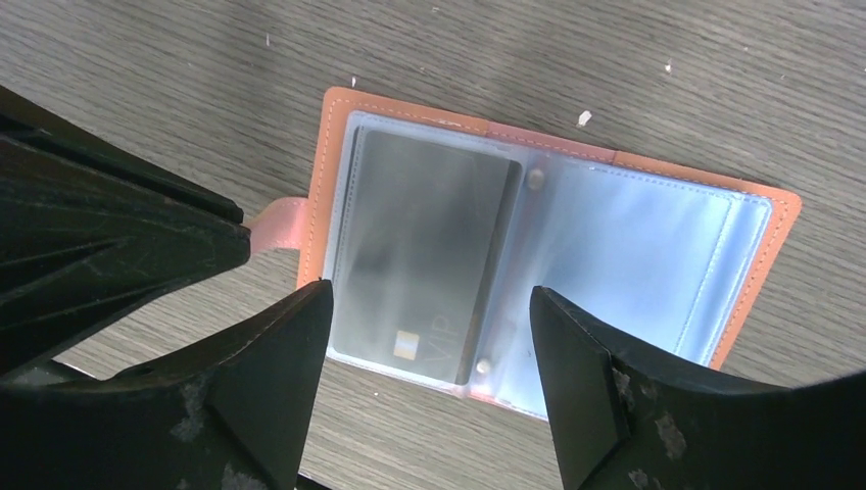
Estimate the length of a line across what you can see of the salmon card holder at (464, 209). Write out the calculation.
True span ≈ 17.2 cm
Opposite edges: (286, 215), (742, 322)
Apparent span = √((742 − 286)² + (322 − 215)²) = 468 px
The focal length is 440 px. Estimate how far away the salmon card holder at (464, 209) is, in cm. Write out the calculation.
Distance = focal length × true span ÷ apparent span = 440 × 17.2 ÷ 468 = 16.2 cm
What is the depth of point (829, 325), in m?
0.15
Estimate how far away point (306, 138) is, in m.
0.16
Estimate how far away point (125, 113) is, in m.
0.17
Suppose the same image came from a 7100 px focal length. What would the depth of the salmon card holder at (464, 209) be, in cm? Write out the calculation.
Distance = focal length × true span ÷ apparent span = 7100 × 17.2 ÷ 468 = 260.9 cm
